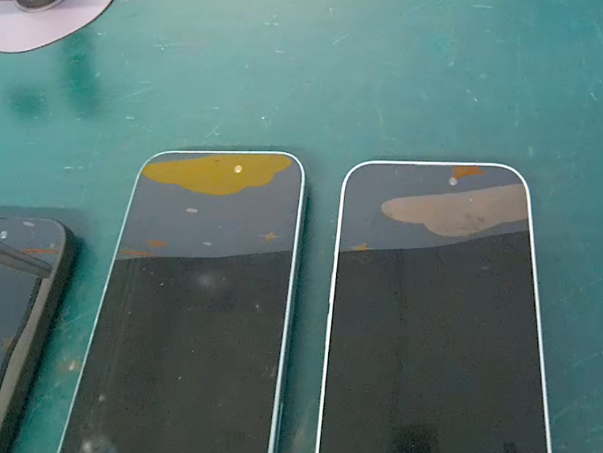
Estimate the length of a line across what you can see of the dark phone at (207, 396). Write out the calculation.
Actual span ≈ 7.1 cm
Opposite edges: (81, 379), (278, 406)
Span in the image = sqrt((278 - 81)^2 + (406 - 379)^2) = 199 px
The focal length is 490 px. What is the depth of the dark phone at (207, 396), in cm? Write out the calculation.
Distance from the camera = focal length * actual span / span in the image = 490 * 7.1 / 199 = 17.5 cm
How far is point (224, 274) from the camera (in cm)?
18.7
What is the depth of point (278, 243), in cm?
19.1
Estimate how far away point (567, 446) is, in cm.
15.7
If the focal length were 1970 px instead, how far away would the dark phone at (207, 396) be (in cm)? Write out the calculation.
Distance from the camera = focal length * actual span / span in the image = 1970 * 7.1 / 199 = 70.3 cm
